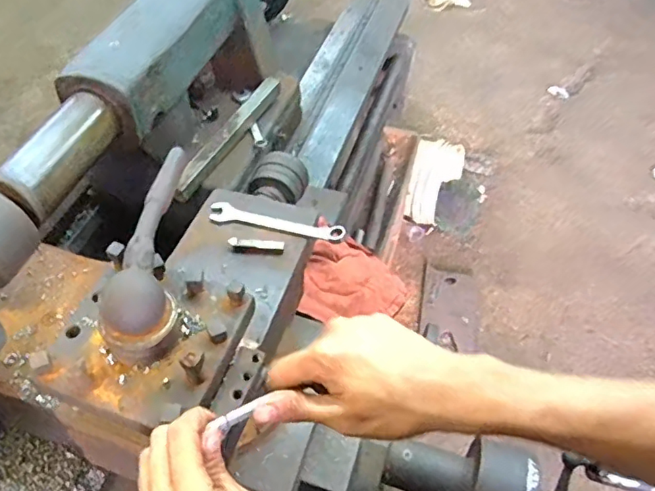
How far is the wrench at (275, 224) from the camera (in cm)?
62.5
